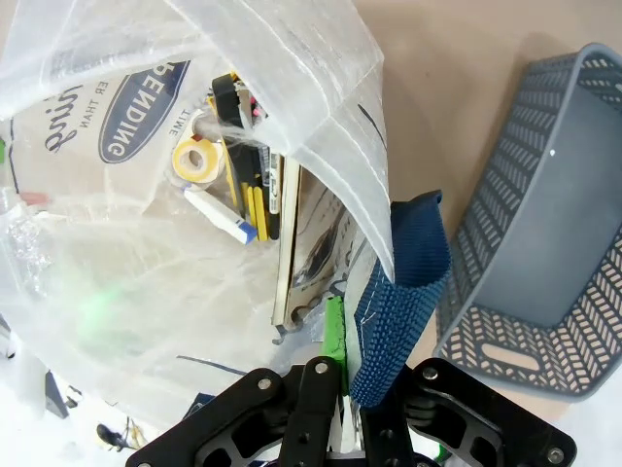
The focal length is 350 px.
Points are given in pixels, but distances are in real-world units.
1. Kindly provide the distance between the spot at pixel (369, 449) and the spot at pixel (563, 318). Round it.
They're about 42 centimetres apart.
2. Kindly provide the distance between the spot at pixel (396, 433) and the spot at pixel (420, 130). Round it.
They're about 32 centimetres apart.
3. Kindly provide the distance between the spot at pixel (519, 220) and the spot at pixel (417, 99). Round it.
They're about 17 centimetres apart.
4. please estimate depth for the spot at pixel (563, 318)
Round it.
About 35 centimetres from the camera.
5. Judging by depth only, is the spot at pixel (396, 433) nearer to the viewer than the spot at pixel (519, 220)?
yes
